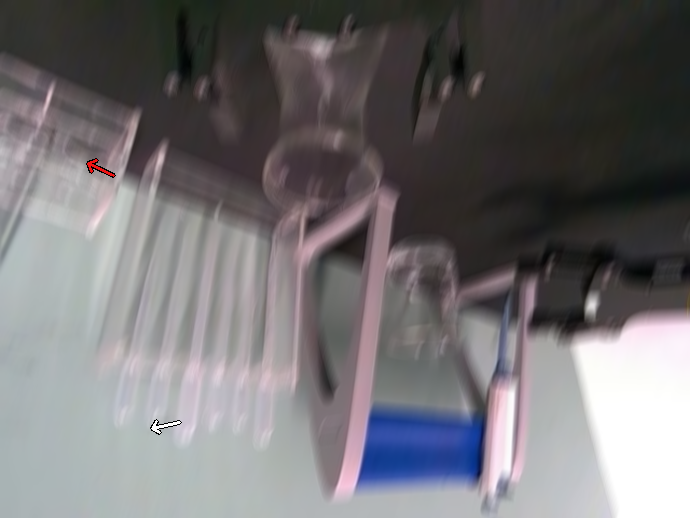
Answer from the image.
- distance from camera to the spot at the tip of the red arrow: 36.1 centimeters.
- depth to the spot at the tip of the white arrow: 35.0 centimeters.
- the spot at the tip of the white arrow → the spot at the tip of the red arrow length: 23.0 centimeters.
